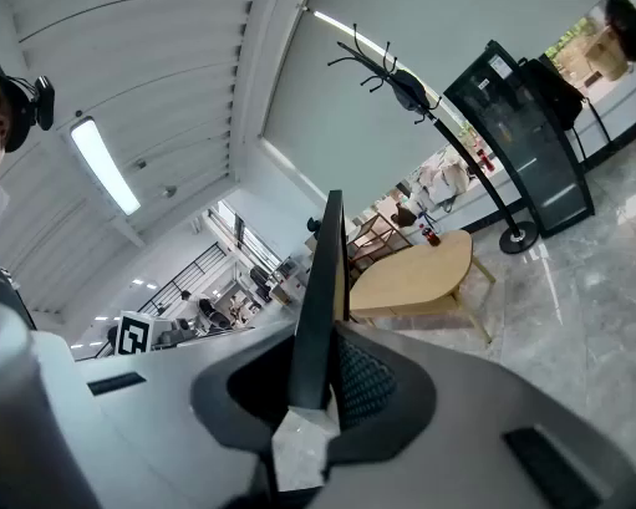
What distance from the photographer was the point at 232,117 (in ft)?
6.77

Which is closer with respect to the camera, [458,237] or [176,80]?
[458,237]

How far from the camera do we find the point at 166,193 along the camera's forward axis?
5.710ft

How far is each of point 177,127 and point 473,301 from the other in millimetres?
3123

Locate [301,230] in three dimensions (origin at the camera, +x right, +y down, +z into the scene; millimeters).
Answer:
(-272, -393, 3117)

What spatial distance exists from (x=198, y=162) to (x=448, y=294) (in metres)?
3.16

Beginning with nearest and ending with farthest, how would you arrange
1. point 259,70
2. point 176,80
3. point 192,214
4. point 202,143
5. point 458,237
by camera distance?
1. point 458,237
2. point 176,80
3. point 259,70
4. point 202,143
5. point 192,214

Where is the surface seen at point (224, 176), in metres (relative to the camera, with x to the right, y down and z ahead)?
(-1.756, -1.430, 3.115)

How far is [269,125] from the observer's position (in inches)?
85.69

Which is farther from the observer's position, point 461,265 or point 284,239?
point 284,239

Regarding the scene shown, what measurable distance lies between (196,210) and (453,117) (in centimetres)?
356.8

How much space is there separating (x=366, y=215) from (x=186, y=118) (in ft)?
8.66

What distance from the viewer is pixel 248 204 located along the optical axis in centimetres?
364.9

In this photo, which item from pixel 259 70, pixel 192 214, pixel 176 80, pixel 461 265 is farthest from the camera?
pixel 192 214

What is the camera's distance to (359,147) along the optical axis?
1.73 m

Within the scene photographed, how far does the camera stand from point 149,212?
7.002 ft

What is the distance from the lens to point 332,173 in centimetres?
217.9

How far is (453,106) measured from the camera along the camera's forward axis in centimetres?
97.8

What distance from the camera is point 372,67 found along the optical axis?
76.7 cm

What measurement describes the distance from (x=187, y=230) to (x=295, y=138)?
359.5 cm

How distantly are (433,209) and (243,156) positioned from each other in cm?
277.7

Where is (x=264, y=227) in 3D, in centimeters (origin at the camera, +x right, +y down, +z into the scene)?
(-114.0, -57.0, 388.6)
